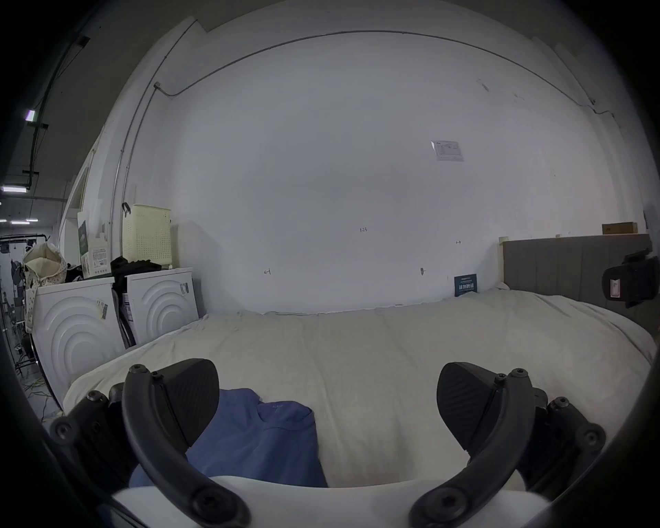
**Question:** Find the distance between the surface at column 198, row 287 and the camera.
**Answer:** 52.7 inches

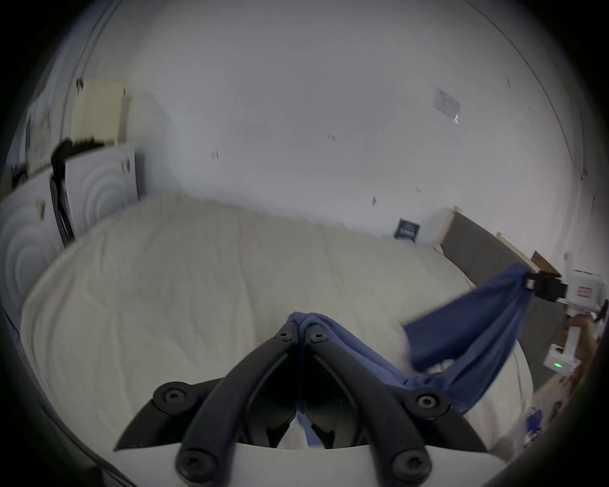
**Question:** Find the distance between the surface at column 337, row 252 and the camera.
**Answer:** 29.1 inches

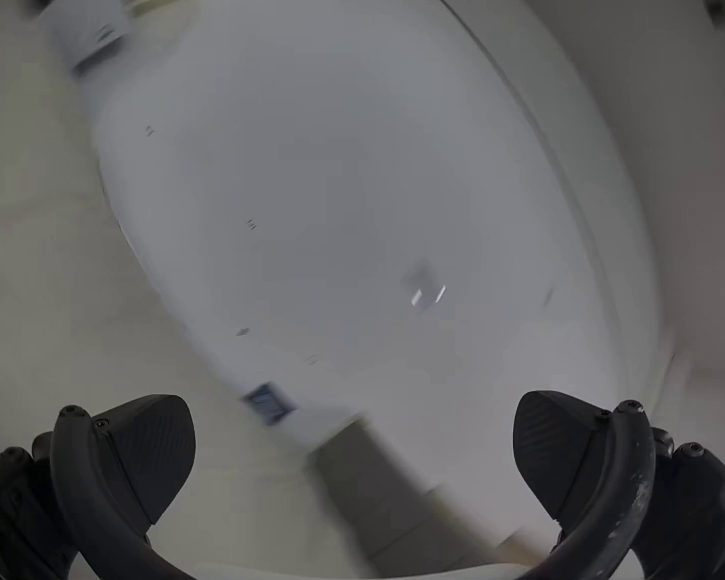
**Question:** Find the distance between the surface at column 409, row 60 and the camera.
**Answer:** 51.3 inches

